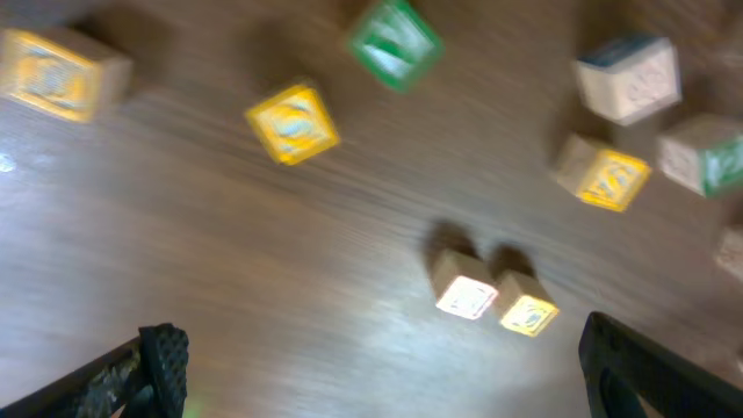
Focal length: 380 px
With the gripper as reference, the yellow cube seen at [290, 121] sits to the left.
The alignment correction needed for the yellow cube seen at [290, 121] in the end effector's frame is 39 mm left and 30 mm up.
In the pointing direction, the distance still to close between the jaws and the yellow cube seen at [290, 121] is 113 mm.
